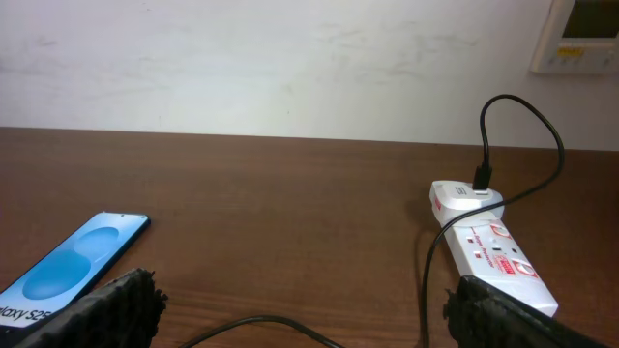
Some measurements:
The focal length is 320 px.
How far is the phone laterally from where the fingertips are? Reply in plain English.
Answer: With respect to the gripper tips, the lateral displacement of the phone is 240 mm left.
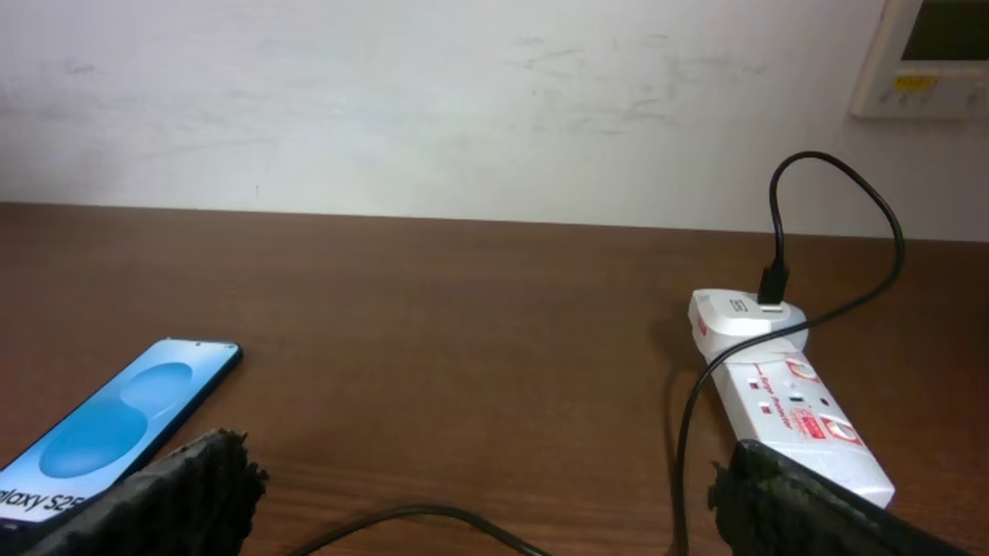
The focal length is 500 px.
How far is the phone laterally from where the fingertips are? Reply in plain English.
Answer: With respect to the gripper tips, the lateral displacement of the phone is 239 mm left.
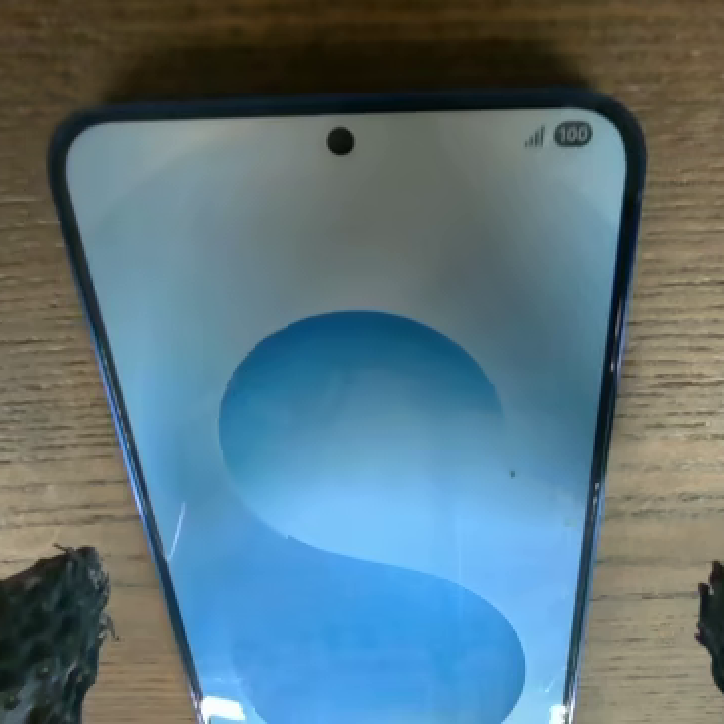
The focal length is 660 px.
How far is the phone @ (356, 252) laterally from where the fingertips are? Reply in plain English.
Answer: With respect to the gripper tips, the lateral displacement of the phone is 7 mm left.
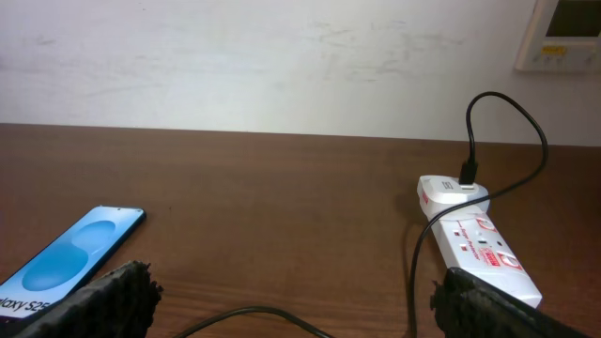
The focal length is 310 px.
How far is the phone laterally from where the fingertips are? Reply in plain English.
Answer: With respect to the gripper tips, the lateral displacement of the phone is 240 mm left.
